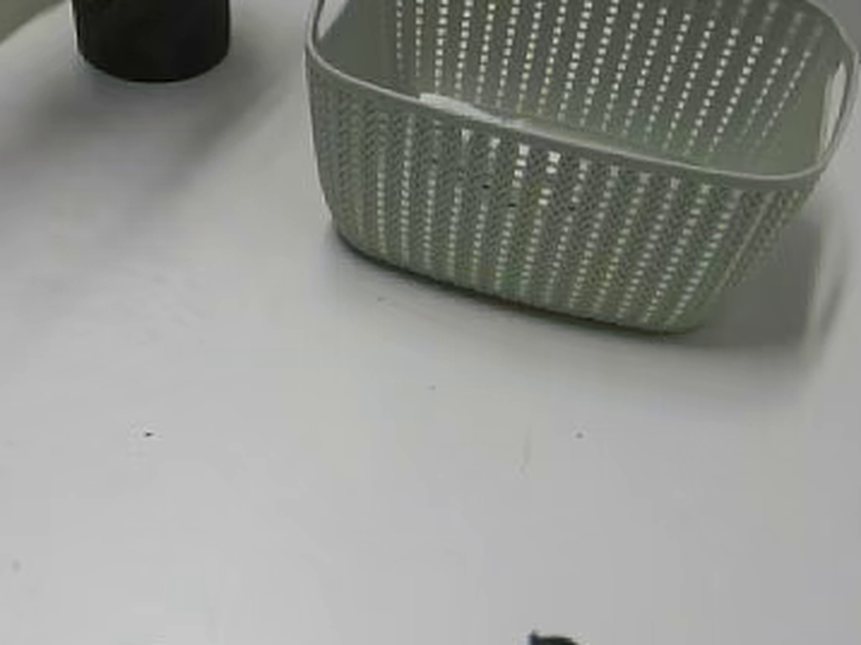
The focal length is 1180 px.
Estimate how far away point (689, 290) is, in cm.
46.5
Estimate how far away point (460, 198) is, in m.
0.455
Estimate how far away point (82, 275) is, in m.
0.494
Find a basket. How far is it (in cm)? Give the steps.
Location: (600, 179)
Edge pixels: (313, 146), (838, 146)
Size in the image = 838 - 313 = 525 px
Real size: about 19.7 cm
Depth = focal length * real size / size in the image = 1180 * 19.7 / 525 = 44.3 cm
